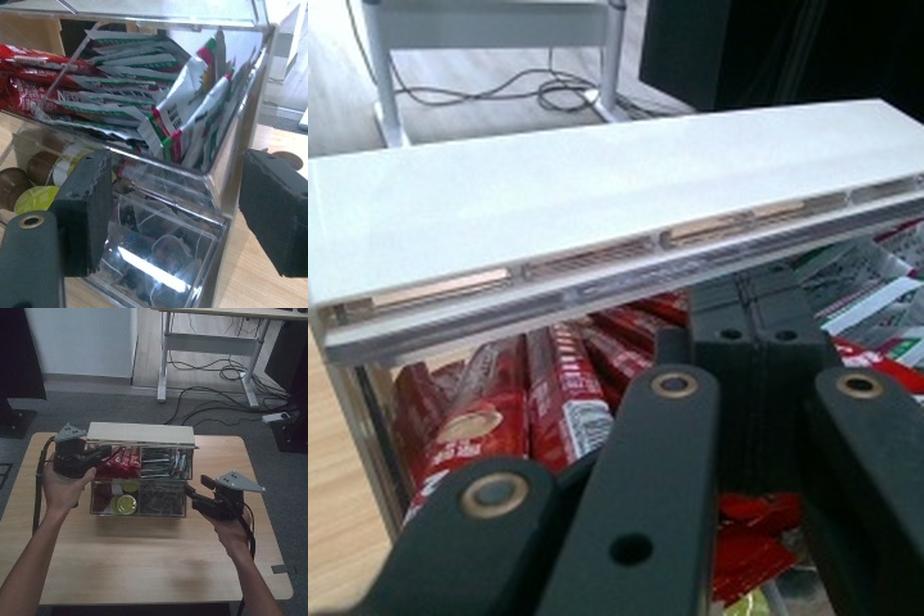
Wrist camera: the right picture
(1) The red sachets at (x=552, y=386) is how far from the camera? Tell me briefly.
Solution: I'd say 163 millimetres.
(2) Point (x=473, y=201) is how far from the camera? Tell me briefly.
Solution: I'd say 169 millimetres.
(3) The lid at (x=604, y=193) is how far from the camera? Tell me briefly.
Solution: I'd say 180 millimetres.
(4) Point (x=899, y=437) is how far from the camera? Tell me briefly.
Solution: I'd say 62 millimetres.
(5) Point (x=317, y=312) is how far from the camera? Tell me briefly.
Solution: I'd say 134 millimetres.
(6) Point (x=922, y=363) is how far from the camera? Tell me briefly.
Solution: I'd say 213 millimetres.
